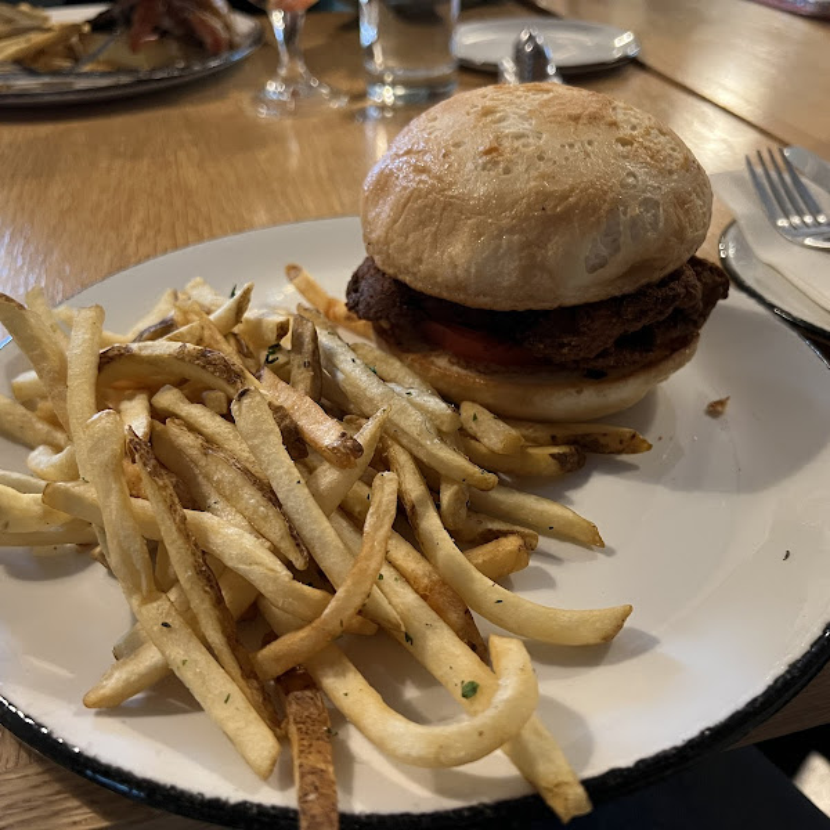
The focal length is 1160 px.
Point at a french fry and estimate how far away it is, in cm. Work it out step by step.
Position in the image: (165, 610)
Endpoints: (87, 425), (262, 776)
Apparent span = √((262 - 87)² + (776 - 425)²) = 392 px
Actual span ≈ 10.0 cm
Distance from the camera = focal length × actual span / apparent span = 1160 × 10.0 / 392 = 29.6 cm
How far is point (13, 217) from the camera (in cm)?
54.8
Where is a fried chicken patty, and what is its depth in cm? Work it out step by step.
Position in the image: (559, 327)
Endpoints: (349, 307), (703, 321)
Apparent span = √((703 - 349)² + (321 - 307)²) = 354 px
Actual span ≈ 11.9 cm
Distance from the camera = focal length × actual span / apparent span = 1160 × 11.9 / 354 = 39.0 cm
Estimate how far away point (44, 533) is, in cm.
33.5
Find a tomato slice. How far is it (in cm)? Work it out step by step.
Position in the image: (476, 345)
Endpoints: (421, 328), (541, 361)
Apparent span = √((541 - 421)² + (361 - 328)²) = 124 px
Actual span ≈ 4.3 cm
Distance from the camera = focal length × actual span / apparent span = 1160 × 4.3 / 124 = 40.2 cm
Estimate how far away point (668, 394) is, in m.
0.422
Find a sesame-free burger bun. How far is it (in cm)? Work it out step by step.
Position in the image: (534, 199)
Endpoints: (363, 205), (708, 194)
Apparent span = √((708 - 363)² + (205 - 194)²) = 345 px
Actual span ≈ 11.2 cm
Distance from the camera = focal length × actual span / apparent span = 1160 × 11.2 / 345 = 37.7 cm
